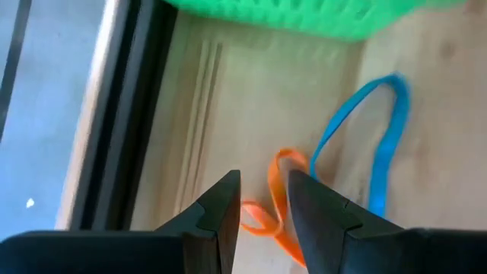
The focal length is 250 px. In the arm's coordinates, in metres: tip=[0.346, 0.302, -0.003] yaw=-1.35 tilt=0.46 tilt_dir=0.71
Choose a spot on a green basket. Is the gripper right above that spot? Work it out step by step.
Green basket: at (347, 19)
Going straight down, the gripper lands at: (268, 181)
Gap right in the picture ~ 0.033 m
Gap up in the picture ~ 0.063 m
Picture right, in the arm's axes = (cos(yaw), sin(yaw)) = (cos(-1.35), sin(-1.35)) = (0.219, -0.976)
Picture up, in the arm's axes = (-sin(yaw), cos(yaw)) = (0.976, 0.219)
Move = gap right * picture right + gap up * picture up = 0.033 * (0.219, -0.976) + 0.063 * (0.976, 0.219) = (0.069, -0.018) m
New position = tip + move = (0.346, 0.302) + (0.069, -0.018) = (0.415, 0.284) m
Distance to move = sqrt(0.069**2 + (-0.018)**2) = 0.071 m
Lined up (within 0.02 m)? 0.071 >= 0.02, so no
